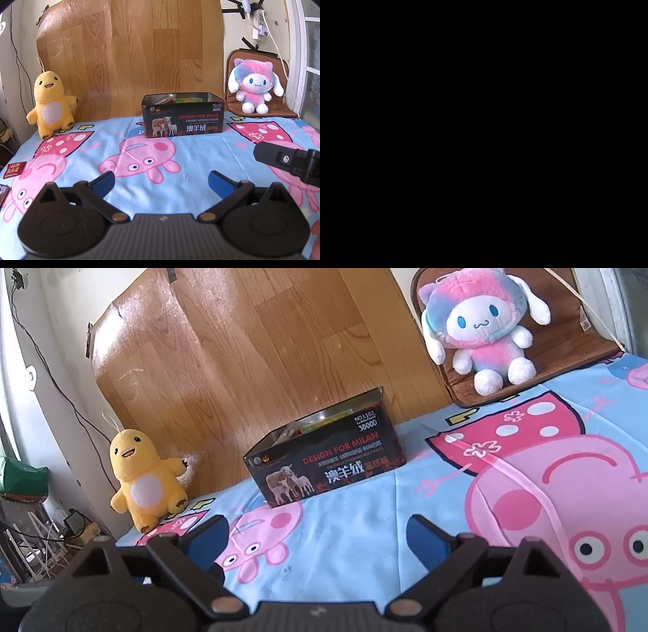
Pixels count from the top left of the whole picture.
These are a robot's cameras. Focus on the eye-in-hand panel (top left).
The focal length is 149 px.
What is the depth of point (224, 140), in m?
0.330
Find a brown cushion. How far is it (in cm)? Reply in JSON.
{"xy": [280, 104], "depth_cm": 54.1}
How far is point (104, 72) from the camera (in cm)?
48.1
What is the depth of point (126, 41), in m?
0.430
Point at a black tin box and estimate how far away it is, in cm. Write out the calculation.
Position in the image: (184, 116)
Opposite edges: (142, 117), (224, 111)
Size in the image = sqrt((224 - 142)**2 + (117 - 111)**2) = 82 px
Actual size ~ 19.6 cm
Distance from the camera = focal length * actual size / size in the image = 149 * 19.6 / 82 = 35.6 cm
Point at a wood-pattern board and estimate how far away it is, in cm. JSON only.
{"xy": [130, 60], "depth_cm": 46.8}
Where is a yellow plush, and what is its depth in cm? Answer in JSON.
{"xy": [51, 104], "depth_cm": 36.3}
